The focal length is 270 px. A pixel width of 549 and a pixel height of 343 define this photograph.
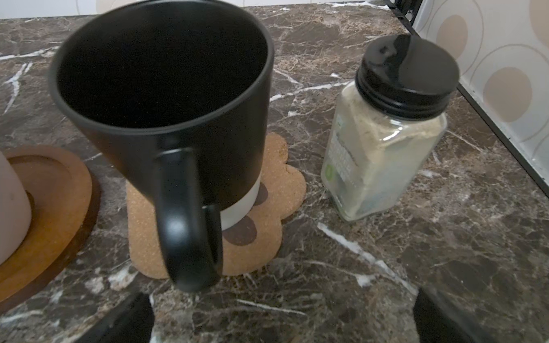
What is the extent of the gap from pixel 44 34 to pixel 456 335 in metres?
0.43

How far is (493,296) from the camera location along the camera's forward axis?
0.17 m

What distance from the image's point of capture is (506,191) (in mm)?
204

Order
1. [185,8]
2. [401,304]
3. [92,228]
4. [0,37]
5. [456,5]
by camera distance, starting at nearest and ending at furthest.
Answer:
[185,8] → [401,304] → [92,228] → [0,37] → [456,5]

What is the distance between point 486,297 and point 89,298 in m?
0.23

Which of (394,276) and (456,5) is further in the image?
(456,5)

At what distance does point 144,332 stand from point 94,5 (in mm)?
428

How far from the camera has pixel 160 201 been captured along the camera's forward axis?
0.09m

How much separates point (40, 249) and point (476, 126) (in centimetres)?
33.7

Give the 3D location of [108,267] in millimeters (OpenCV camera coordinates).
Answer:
(-99, 53, 174)

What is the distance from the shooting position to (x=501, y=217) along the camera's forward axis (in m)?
0.19

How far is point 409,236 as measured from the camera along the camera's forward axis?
0.18m

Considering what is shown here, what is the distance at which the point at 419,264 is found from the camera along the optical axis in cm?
17.5

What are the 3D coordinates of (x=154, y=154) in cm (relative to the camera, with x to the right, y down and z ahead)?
(-4.1, -0.6, 9.6)

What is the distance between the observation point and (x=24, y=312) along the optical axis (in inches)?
6.37

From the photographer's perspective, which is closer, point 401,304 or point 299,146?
point 401,304

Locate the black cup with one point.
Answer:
(165, 108)

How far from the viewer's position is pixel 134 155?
9.9 centimetres
